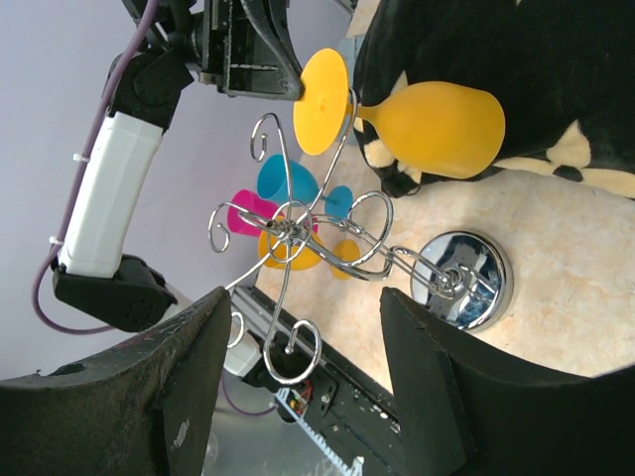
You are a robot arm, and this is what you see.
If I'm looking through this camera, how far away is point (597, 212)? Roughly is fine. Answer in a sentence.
Looking through the camera, point (597, 212) is about 18 inches away.
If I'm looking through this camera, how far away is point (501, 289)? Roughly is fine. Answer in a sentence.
Looking through the camera, point (501, 289) is about 19 inches away.
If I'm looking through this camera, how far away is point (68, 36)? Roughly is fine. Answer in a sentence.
Looking through the camera, point (68, 36) is about 24 inches away.
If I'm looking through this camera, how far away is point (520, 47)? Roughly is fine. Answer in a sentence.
Looking through the camera, point (520, 47) is about 14 inches away.
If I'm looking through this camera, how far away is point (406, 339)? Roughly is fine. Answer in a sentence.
Looking through the camera, point (406, 339) is about 4 inches away.
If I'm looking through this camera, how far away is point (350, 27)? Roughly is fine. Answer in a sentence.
Looking through the camera, point (350, 27) is about 34 inches away.
